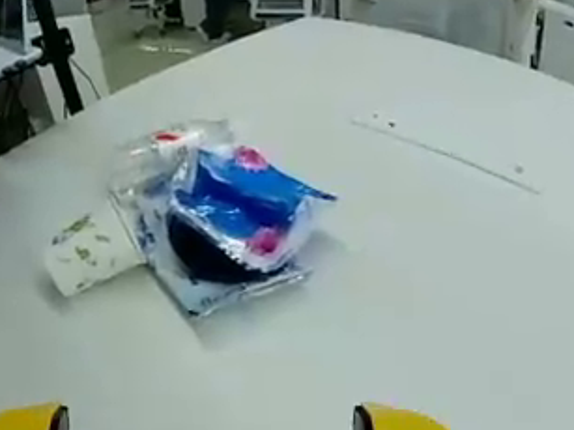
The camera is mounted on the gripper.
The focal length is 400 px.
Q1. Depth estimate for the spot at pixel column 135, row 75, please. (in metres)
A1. 3.047 metres

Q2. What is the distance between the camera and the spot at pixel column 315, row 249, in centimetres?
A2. 36.8 centimetres

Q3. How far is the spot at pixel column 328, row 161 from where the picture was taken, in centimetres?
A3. 48.1 centimetres

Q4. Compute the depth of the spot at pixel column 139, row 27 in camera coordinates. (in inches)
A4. 170.8 inches

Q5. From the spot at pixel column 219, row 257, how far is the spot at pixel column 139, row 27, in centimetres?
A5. 499.7 centimetres

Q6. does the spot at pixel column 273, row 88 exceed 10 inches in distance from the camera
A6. yes

